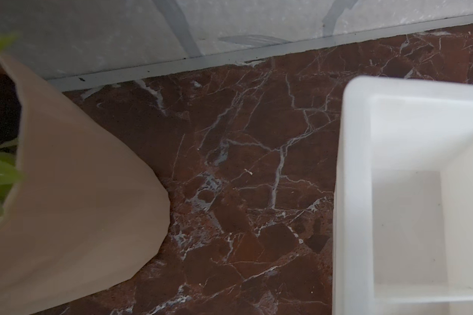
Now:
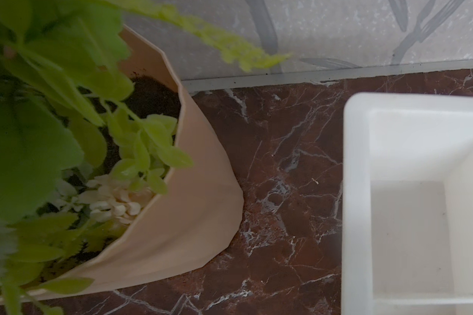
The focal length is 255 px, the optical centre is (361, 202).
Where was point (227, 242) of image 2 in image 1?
[156, 249]
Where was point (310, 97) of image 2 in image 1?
[234, 81]
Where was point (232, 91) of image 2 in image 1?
[144, 81]
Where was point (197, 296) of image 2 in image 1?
[129, 310]
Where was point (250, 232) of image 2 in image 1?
[182, 234]
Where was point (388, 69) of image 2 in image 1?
[321, 42]
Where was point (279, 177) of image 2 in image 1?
[208, 172]
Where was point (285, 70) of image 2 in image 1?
[205, 52]
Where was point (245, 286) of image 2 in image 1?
[182, 292]
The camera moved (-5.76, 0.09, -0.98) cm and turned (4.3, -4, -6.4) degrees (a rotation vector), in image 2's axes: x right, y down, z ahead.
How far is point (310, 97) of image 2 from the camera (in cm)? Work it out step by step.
Match in image 1: (234, 81)
Lens distortion: small, but non-square pixels can throw off triangulation
Depth ≈ 39.8 cm
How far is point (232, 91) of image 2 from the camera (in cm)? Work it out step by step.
Match in image 1: (144, 81)
Lens distortion: small, but non-square pixels can throw off triangulation
Depth ≈ 39.1 cm
